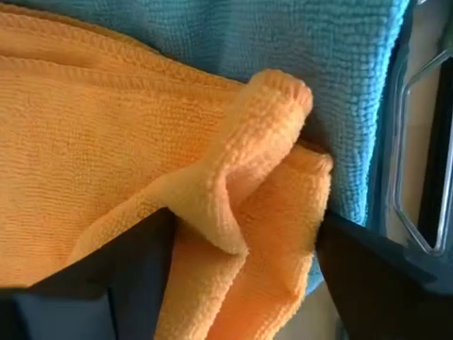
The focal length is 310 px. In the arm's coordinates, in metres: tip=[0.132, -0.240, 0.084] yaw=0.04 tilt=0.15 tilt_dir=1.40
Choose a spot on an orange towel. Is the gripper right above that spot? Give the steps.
Orange towel: pixel (62, 124)
Going straight down, the gripper lands at: (250, 223)
Gap right in the picture ≈ -0.074 m
Gap up in the picture ≈ 0.034 m
Picture right, in the arm's axes = (cos(yaw), sin(yaw)) = (cos(0.04), sin(0.04)) = (0.999, 0.040)
Picture up, in the arm's axes = (-sin(yaw), cos(yaw)) = (-0.040, 0.999)
Move = gap right * picture right + gap up * picture up = -0.074 * (0.999, 0.040) + 0.034 * (-0.040, 0.999) = (-0.075, 0.031) m
Target = tip + move = (0.132, -0.240) + (-0.075, 0.031) = (0.057, -0.209) m
Length of the move = sqrt((-0.075)^2 + 0.031^2) = 0.081 m
Lined up (within 0.02 m)? 0.081 >= 0.02, so no
